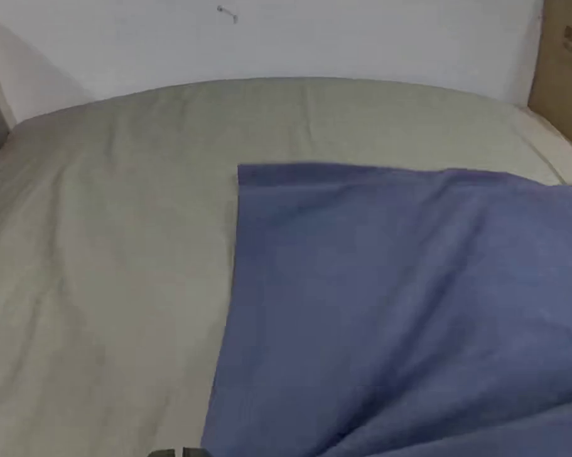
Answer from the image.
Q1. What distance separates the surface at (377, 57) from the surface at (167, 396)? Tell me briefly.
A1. Around 0.940 metres.

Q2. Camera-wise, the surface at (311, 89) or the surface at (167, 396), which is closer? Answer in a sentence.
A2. That's the surface at (167, 396).

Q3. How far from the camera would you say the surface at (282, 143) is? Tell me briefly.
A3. Roughly 0.520 metres from the viewpoint.

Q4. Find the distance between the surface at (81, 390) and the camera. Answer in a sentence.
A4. The surface at (81, 390) sits about 0.203 metres away.

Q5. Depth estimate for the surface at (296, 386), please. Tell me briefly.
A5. 0.223 metres.

